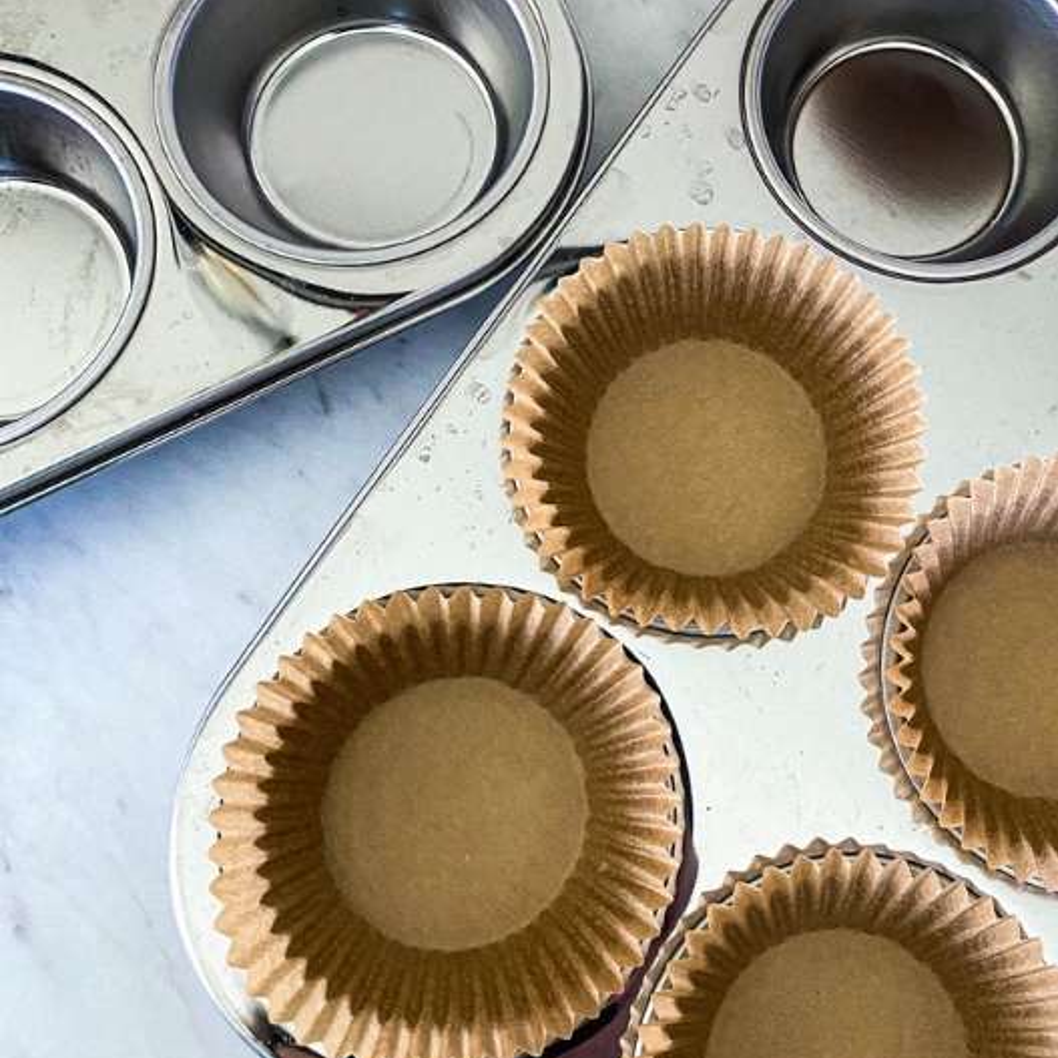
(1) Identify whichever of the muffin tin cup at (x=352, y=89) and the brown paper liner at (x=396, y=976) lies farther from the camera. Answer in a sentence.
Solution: The muffin tin cup is further away.
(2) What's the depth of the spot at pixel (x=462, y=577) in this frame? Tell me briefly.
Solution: Looks like 0.329m.
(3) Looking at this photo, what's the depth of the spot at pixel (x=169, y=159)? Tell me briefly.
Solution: 0.345m.
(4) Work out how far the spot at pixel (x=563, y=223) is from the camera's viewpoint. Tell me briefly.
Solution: Estimated at 0.344m.
